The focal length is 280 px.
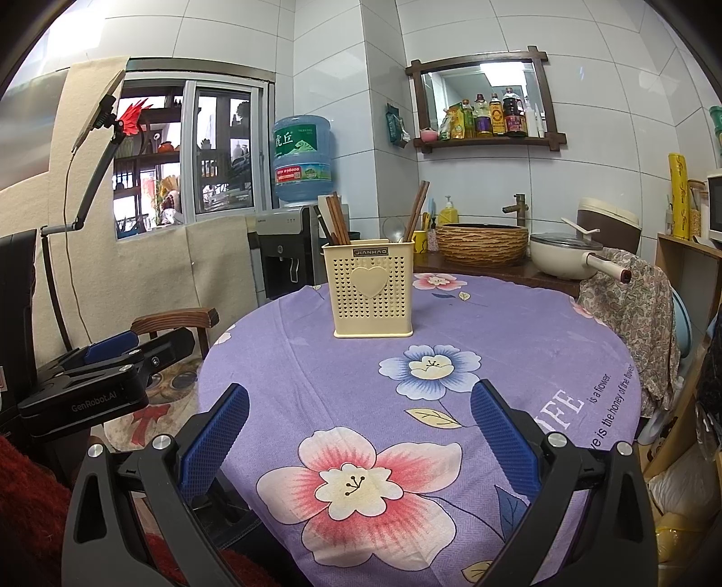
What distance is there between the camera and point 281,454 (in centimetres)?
22.5

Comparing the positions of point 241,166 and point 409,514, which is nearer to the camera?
point 409,514

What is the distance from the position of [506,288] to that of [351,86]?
1.080m

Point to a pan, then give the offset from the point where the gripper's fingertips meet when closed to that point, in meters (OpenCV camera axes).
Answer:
[564,258], offset (0.622, -0.178, 0.541)

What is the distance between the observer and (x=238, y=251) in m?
1.149

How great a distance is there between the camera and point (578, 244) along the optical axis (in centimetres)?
65.2

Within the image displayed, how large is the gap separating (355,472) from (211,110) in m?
1.468

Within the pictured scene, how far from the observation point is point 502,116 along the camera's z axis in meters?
0.908

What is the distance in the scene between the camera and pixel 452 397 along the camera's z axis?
0.950ft

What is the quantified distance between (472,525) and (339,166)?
4.242ft

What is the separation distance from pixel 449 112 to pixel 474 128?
15.5cm

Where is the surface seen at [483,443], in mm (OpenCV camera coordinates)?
(111, 126, 211)

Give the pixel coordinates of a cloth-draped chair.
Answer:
(632, 316)

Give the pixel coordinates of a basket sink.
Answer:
(481,242)

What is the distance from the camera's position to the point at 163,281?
0.882 m

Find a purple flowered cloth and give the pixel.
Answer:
(451, 361)

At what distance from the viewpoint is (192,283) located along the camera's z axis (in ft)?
3.244

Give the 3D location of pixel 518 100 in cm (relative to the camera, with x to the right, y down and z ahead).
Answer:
(69.6, -89.8, 82.5)

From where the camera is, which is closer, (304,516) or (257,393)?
(304,516)

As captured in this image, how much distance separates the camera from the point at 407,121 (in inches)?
47.02
